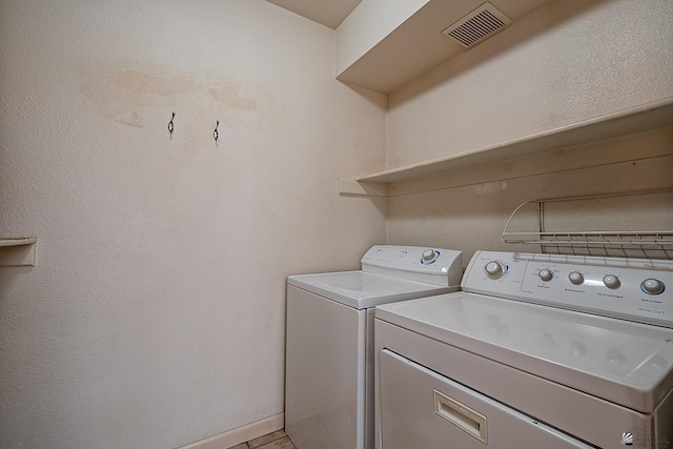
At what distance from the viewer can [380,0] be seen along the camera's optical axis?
1482 mm

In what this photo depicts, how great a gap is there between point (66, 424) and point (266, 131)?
152 centimetres

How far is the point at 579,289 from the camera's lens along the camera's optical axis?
939mm

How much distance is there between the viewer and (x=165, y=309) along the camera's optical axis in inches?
51.1

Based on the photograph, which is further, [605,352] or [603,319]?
[603,319]

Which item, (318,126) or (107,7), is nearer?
(107,7)

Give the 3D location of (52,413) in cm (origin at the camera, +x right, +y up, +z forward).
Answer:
(-109, -73, 110)

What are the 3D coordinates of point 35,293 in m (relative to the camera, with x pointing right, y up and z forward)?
(-1.13, -0.26, 1.08)

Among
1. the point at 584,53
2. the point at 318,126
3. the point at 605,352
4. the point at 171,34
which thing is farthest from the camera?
the point at 318,126

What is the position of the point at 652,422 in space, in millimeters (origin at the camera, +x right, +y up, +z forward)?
(505, -316, 458)

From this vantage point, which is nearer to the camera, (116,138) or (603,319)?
(603,319)

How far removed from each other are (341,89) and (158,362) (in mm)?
1809

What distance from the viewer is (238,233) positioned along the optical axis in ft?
4.84

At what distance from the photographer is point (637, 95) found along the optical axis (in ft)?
3.34

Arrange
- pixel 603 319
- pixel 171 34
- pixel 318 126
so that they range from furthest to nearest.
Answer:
pixel 318 126, pixel 171 34, pixel 603 319

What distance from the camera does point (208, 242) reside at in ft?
4.59

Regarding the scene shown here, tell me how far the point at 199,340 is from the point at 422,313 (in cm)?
107

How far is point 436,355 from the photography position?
2.50ft

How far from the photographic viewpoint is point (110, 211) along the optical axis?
120 cm

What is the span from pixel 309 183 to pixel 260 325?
84 centimetres

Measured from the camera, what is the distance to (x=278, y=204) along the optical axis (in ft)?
5.24

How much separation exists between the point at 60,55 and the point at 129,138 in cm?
37

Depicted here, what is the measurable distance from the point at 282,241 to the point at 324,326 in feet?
1.92
